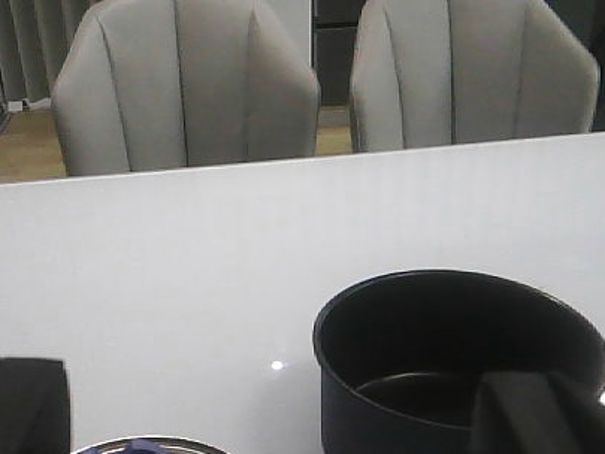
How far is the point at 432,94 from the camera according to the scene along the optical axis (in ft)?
4.803

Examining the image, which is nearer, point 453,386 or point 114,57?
point 453,386

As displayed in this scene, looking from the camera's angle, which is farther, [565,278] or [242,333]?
[565,278]

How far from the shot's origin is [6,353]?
581 mm

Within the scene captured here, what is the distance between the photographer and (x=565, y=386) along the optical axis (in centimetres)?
10.2

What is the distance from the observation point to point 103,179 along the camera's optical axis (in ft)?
3.027

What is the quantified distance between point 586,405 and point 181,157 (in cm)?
137.4

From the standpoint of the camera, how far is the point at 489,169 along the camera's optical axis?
0.940 meters

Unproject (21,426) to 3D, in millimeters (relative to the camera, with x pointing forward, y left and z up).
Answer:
(86, 33, -24)

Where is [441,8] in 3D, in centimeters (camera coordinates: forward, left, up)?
(146.1, -27.1, 42.8)

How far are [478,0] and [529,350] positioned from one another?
1125mm

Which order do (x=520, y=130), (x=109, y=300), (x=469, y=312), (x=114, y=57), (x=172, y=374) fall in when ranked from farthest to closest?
1. (x=520, y=130)
2. (x=114, y=57)
3. (x=109, y=300)
4. (x=172, y=374)
5. (x=469, y=312)

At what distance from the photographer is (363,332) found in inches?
20.06

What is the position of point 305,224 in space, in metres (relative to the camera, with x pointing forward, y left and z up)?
(0.799, -0.003, 0.002)

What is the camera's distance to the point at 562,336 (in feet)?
1.511

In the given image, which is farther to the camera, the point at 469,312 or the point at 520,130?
the point at 520,130

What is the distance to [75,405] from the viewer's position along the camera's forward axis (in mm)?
519

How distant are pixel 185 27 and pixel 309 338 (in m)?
0.958

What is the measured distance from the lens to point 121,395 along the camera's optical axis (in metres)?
0.529

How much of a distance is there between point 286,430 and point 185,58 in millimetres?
1041

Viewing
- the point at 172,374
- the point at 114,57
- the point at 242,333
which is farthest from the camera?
the point at 114,57

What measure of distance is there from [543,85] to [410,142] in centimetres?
27.2

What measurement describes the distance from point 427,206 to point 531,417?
0.748 m
